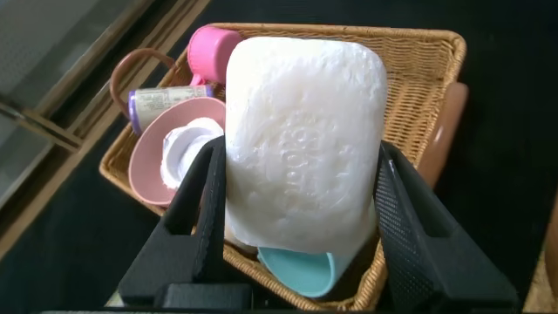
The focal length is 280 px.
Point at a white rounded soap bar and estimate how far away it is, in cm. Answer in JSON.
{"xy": [303, 144], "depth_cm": 11.3}
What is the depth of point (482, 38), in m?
0.341
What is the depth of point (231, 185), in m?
0.123
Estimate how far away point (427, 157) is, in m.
0.182
